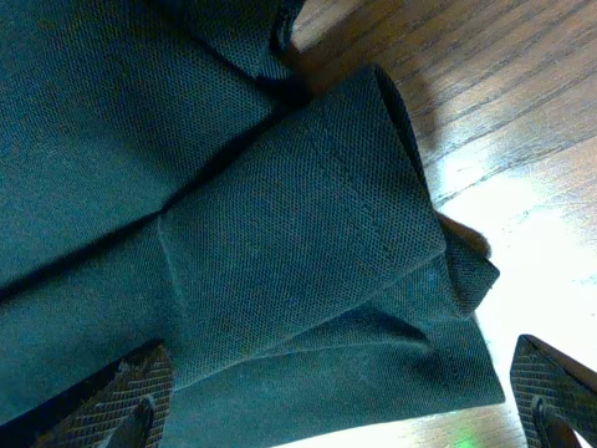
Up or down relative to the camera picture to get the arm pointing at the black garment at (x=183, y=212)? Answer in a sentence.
The gripper should go up.
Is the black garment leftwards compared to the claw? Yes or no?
yes
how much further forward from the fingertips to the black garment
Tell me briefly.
3.7 centimetres in the pointing direction.
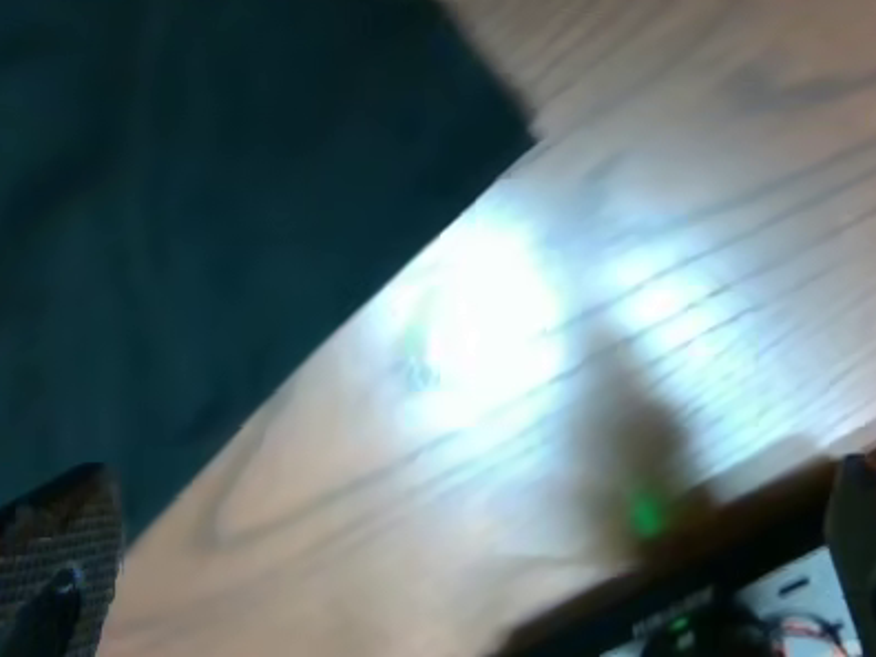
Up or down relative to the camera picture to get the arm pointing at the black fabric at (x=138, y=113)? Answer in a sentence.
The gripper should go up.
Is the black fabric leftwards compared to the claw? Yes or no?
yes
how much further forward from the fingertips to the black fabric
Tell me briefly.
17.0 centimetres in the pointing direction.
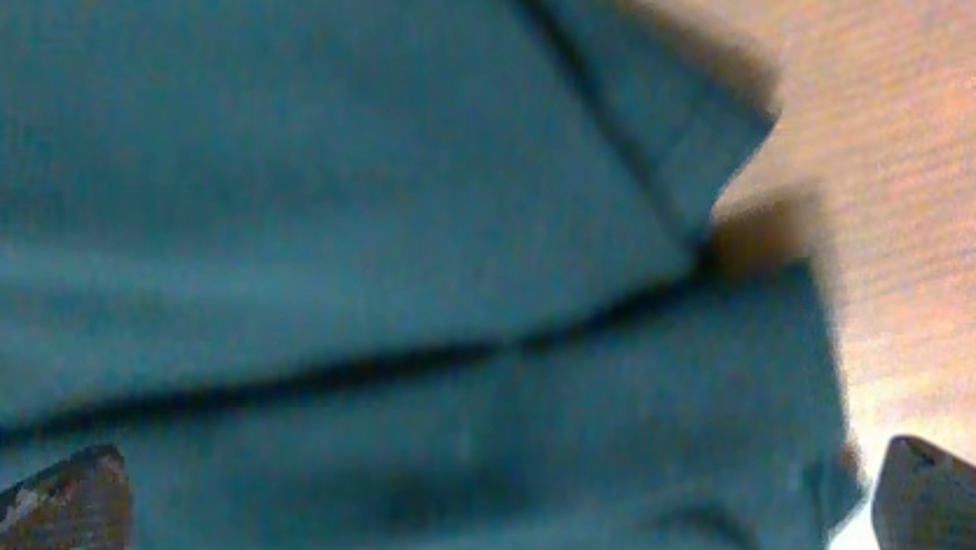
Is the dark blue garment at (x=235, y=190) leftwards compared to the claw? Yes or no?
yes
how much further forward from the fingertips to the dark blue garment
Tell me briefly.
13.7 centimetres in the pointing direction.
